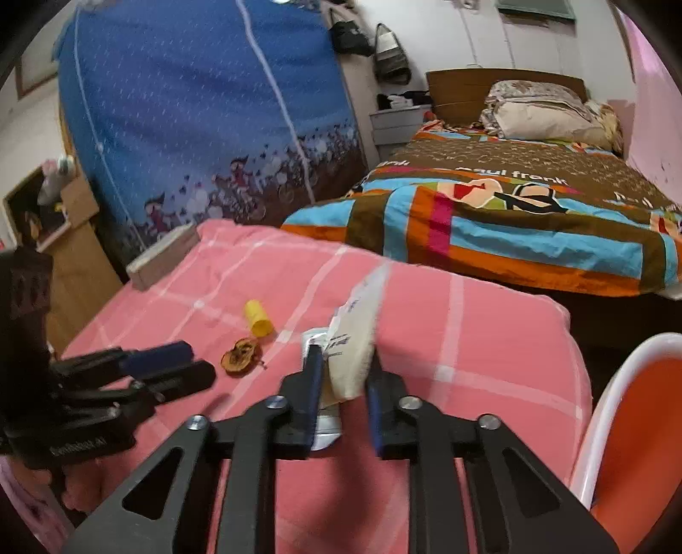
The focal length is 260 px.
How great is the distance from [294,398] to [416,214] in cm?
42.1

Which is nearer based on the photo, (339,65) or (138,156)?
(138,156)

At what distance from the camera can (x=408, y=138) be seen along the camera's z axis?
1707mm

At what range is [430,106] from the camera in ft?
5.60

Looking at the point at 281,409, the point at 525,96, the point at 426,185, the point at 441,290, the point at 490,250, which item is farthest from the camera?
the point at 525,96

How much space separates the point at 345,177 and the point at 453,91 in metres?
1.30

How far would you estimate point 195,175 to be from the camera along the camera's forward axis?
0.74m

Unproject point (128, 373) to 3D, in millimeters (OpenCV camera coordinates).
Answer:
(-144, 61, 129)

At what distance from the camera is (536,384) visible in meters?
0.11

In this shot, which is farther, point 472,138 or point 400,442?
point 472,138

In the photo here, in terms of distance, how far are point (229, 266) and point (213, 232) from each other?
0.410ft

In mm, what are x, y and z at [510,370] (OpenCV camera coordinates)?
(97, 48, 119)

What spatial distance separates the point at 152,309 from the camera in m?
0.25

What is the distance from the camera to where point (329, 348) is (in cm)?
11.6

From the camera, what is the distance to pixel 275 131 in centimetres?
96.4

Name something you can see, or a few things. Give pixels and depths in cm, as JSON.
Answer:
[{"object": "pink cloth", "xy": [490, 341], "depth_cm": 13.5}, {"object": "white packet", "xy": [356, 341], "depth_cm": 10.2}]

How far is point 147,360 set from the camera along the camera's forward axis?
140 millimetres

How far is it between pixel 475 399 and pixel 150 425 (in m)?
0.20
